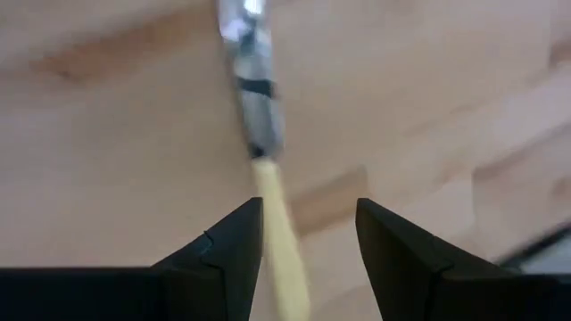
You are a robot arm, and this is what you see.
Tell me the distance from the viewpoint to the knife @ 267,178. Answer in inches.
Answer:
Roughly 5.3 inches.
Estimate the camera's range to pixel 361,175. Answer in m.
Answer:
Maybe 0.158 meters.
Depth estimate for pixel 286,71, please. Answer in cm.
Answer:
12.6 centimeters from the camera.
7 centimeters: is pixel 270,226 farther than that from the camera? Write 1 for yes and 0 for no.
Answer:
1
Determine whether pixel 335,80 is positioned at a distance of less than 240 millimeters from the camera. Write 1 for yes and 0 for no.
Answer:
1
